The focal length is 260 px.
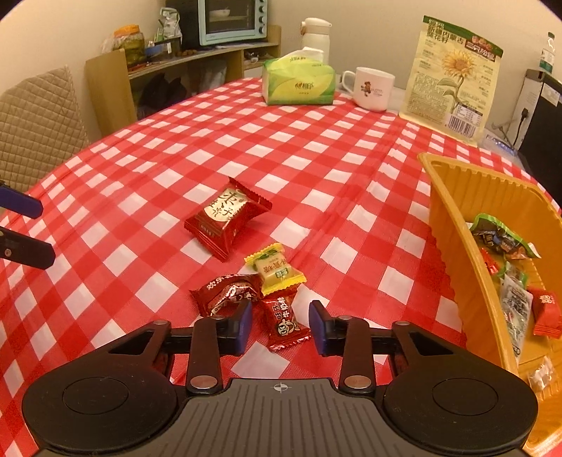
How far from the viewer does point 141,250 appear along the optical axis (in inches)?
8.41

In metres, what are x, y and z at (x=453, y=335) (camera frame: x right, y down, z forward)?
(0.136, 0.073, 0.165)

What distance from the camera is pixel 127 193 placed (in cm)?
26.5

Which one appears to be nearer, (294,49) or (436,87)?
(436,87)

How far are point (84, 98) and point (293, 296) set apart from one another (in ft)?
4.15

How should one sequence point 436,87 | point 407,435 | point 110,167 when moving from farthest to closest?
point 436,87 → point 110,167 → point 407,435

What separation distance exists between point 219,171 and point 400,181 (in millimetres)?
221

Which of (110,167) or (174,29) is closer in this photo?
(110,167)

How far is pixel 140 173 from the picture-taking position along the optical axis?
0.957 feet

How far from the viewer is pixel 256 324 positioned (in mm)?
171

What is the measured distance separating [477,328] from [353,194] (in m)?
0.18

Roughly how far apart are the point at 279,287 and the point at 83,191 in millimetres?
300

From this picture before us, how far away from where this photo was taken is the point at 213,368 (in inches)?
2.44

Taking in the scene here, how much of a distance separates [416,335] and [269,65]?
50.9 centimetres

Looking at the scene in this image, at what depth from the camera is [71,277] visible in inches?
7.42

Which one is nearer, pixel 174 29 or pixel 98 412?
pixel 98 412

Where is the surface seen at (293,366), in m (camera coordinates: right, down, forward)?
(0.009, 0.078, 0.154)

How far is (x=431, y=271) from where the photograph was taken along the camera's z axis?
206mm

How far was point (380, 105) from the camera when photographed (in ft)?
1.50

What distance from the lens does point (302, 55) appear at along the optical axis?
1.383 feet

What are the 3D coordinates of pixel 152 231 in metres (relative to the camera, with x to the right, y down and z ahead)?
(-0.121, -0.011, 0.229)

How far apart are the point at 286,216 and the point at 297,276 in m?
0.08

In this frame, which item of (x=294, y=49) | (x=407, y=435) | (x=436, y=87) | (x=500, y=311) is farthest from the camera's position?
(x=294, y=49)
